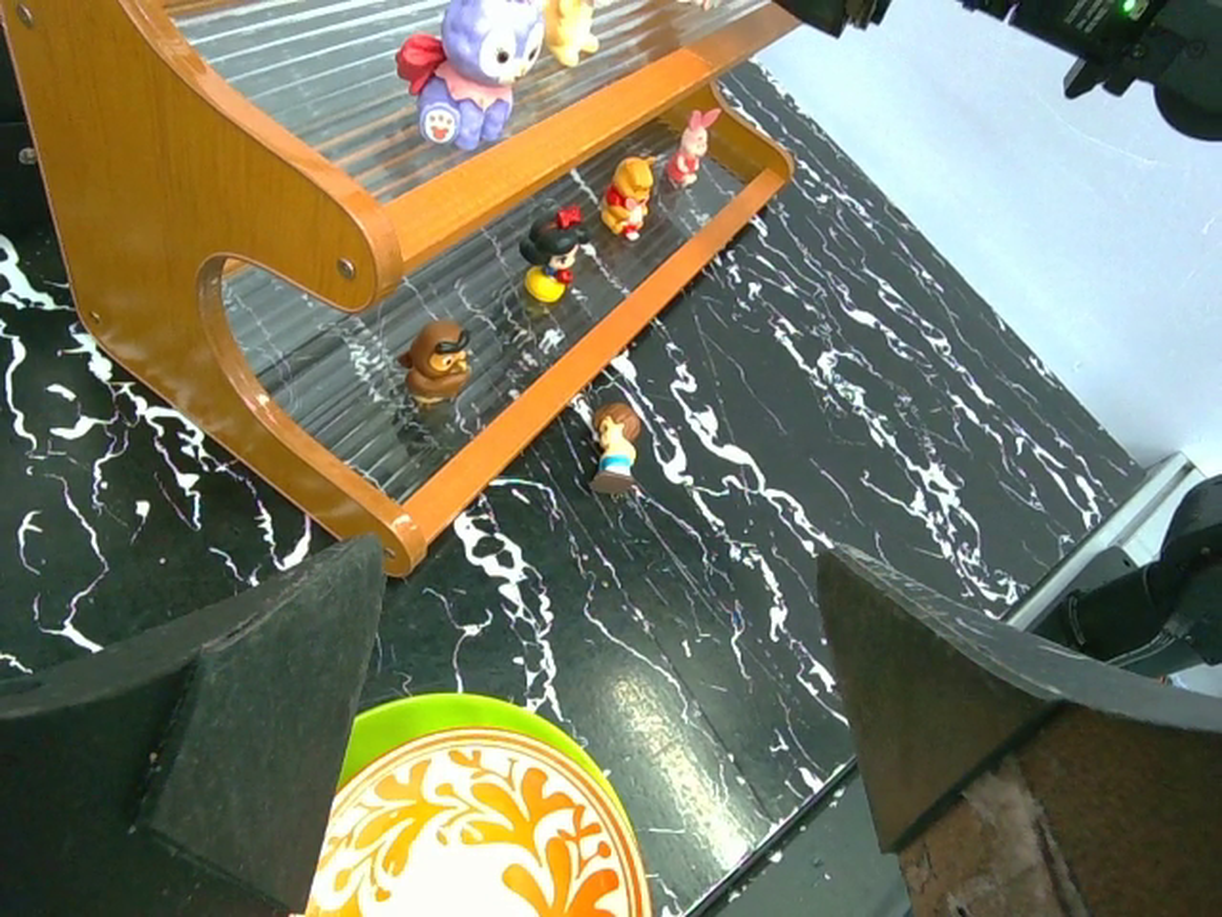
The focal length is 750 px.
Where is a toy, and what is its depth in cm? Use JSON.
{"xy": [464, 71], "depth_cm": 24.2}
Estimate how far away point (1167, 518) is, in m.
0.612
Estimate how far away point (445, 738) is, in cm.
24.9
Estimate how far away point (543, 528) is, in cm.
37.8
